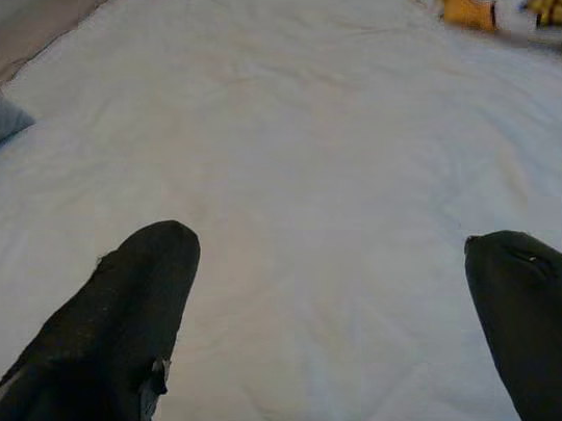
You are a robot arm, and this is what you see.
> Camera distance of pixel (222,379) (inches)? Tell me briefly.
About 11.9 inches from the camera.
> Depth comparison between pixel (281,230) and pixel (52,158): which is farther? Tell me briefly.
It's pixel (52,158).
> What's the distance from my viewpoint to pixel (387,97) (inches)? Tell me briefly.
Looks like 20.9 inches.
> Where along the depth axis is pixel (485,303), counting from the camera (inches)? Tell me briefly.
Approximately 3.6 inches.
